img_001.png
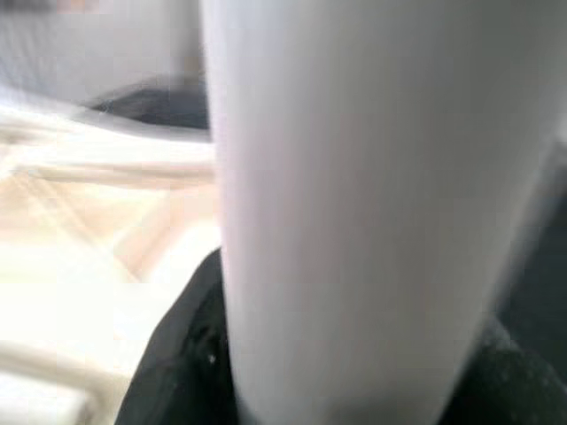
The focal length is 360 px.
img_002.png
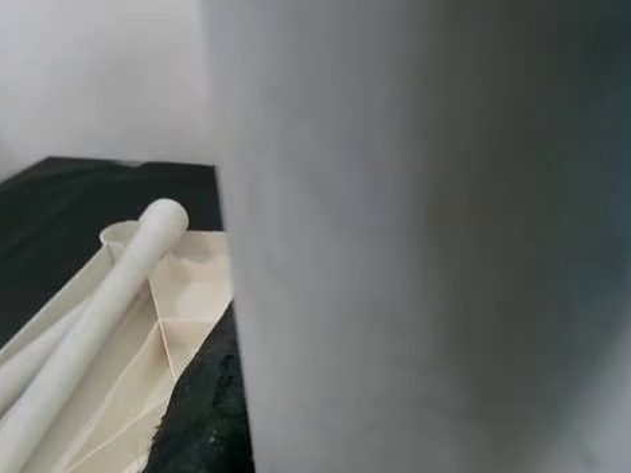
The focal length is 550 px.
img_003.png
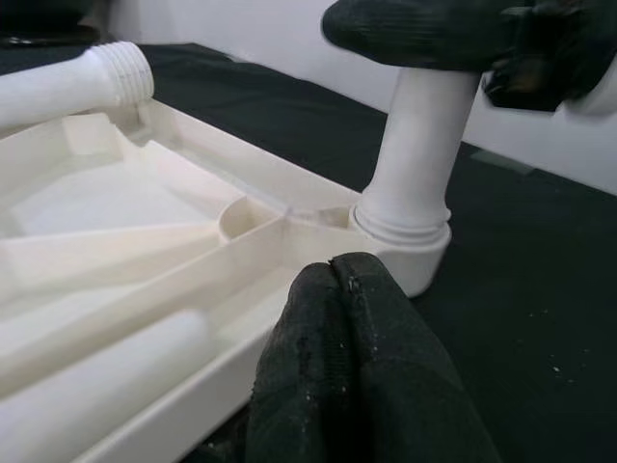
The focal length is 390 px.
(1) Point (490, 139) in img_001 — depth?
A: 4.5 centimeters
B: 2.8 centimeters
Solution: A: 4.5 centimeters
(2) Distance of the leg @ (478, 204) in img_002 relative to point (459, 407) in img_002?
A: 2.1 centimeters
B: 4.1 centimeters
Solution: A: 2.1 centimeters
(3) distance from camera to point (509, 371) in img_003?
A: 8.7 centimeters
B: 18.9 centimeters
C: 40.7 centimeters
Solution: B: 18.9 centimeters
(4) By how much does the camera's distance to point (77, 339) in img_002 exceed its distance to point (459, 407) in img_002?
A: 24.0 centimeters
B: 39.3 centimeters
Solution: B: 39.3 centimeters
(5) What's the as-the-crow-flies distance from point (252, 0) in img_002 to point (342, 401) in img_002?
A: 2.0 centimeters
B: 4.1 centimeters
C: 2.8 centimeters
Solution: B: 4.1 centimeters
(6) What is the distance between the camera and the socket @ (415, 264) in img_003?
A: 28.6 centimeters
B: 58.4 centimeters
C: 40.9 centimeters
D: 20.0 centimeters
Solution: D: 20.0 centimeters
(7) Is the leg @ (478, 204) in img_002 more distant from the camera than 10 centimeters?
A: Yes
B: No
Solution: B: No
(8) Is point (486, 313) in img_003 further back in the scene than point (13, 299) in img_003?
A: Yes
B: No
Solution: A: Yes
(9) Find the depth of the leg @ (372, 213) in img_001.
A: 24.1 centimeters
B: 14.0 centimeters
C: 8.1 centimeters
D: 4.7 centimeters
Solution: D: 4.7 centimeters
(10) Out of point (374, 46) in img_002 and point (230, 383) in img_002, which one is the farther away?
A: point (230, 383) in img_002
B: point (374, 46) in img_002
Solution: A: point (230, 383) in img_002
